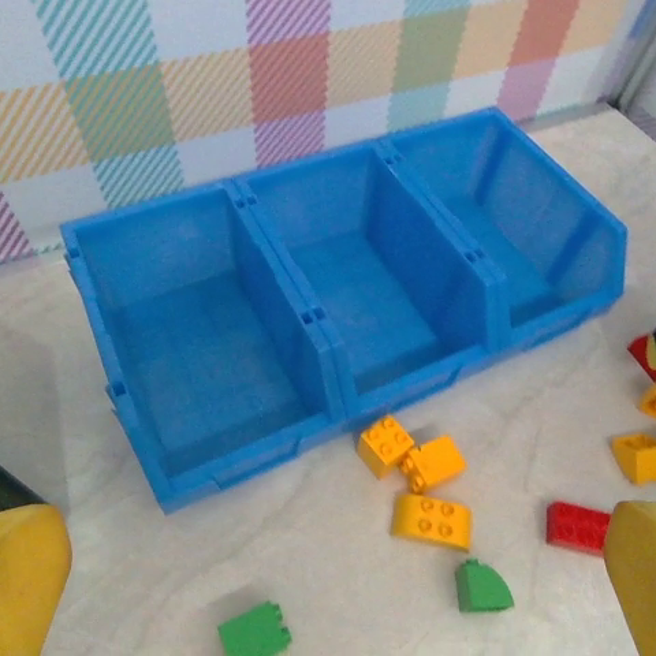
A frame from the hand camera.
> Claim one says the blue tray at (x=276, y=306) is the smaller object; claim two says the yellow lego at (x=422, y=518) is the smaller object. Which is wrong, claim one or claim two?
claim one
> Would turning the camera right reduce the error in centring the green lego at (x=483, y=591)?
yes
> Which one is the better candidate to cover up the other by being placed over it, the blue tray at (x=276, y=306) or the green lego at (x=483, y=591)?
the blue tray
